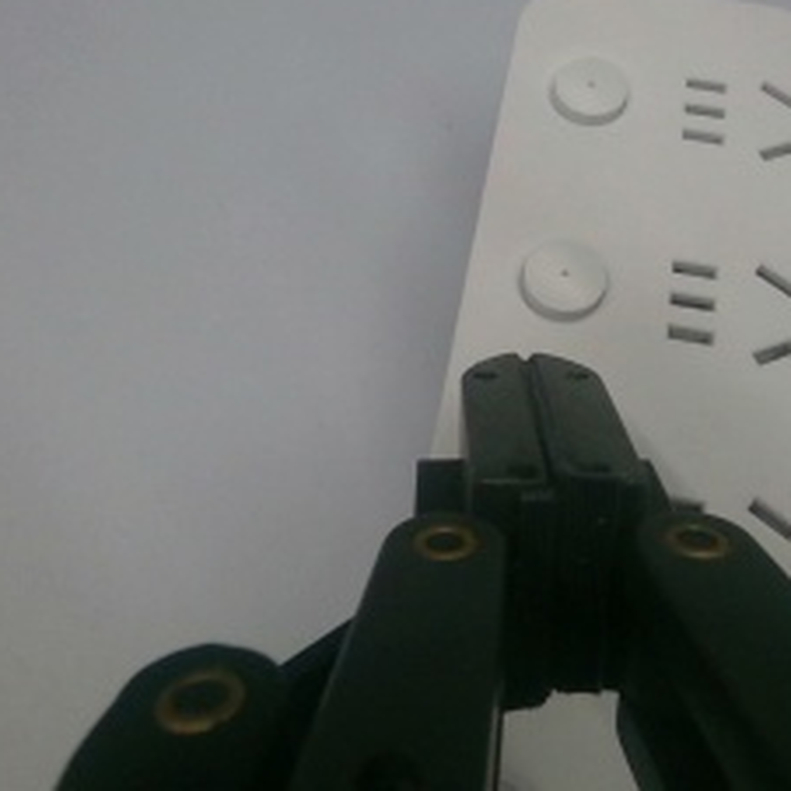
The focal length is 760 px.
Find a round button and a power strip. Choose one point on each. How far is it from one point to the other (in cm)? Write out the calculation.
Round button: pixel (589, 85), depth: about 14.6 cm
Power strip: pixel (663, 257), depth: about 13.3 cm
Gap across the image: about 3.6 cm
Depth gap = 14.6 - 13.3 = 1.3 cm
Distance = sqrt(gap across the image^2 + depth gap^2) = sqrt(3.6^2 + 1.3^2) = 3.8 cm
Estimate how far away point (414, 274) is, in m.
0.167
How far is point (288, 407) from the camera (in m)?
0.154
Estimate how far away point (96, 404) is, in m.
0.153
